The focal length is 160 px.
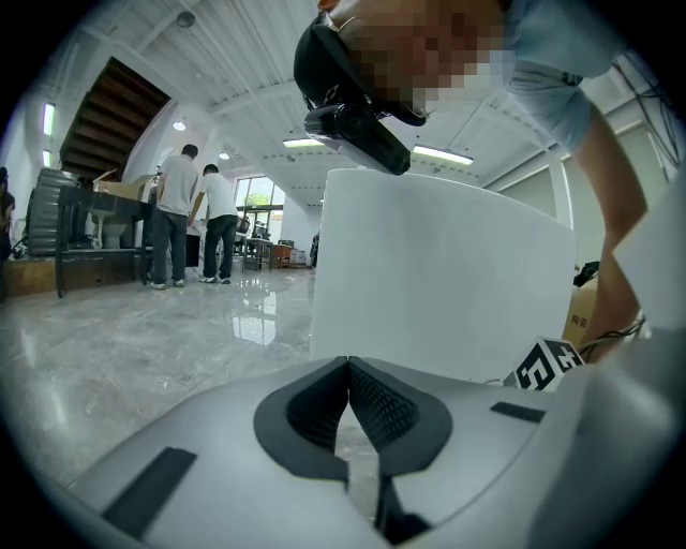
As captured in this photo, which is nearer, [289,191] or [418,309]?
[418,309]

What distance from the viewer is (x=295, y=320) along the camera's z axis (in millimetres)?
1017

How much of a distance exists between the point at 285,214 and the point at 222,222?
370.3 centimetres

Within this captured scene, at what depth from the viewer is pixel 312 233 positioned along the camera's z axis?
16.830 ft

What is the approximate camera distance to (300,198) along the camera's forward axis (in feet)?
16.490

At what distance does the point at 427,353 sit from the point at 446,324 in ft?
0.218

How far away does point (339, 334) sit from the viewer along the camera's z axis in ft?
0.954

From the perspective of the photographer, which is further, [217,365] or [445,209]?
[217,365]

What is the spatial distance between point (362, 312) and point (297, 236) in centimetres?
534.1

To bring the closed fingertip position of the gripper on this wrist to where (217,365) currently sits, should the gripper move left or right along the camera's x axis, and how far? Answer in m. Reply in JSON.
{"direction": "left", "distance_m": 0.457}

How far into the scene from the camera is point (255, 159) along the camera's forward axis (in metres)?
3.162

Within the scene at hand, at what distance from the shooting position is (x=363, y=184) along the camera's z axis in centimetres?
26.7

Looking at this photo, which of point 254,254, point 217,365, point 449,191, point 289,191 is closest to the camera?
point 449,191

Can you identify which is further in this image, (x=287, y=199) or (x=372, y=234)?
(x=287, y=199)

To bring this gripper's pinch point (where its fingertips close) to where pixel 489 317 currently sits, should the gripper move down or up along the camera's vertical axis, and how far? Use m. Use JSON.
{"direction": "down", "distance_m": 0.030}

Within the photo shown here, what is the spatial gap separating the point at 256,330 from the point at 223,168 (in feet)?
26.768

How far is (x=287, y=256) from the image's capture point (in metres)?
4.945

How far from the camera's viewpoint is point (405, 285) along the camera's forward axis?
26.9cm

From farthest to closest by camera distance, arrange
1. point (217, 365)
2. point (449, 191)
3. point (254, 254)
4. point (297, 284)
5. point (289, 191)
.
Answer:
point (289, 191) → point (254, 254) → point (297, 284) → point (217, 365) → point (449, 191)

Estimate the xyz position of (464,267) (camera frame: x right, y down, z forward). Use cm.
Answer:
(21.9, -1.6, 25.4)

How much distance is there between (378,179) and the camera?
0.863ft

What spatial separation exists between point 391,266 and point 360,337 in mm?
141

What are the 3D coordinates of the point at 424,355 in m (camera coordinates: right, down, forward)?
(0.154, 0.152, 0.272)

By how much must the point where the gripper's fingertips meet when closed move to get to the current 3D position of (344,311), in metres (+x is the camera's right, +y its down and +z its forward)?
(-0.008, 0.010, 0.176)

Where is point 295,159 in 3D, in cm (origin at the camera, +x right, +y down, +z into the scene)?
(-111.0, -263.2, 305.6)

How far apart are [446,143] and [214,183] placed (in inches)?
153.87

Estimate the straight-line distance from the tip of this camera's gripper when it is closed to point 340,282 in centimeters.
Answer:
17.9
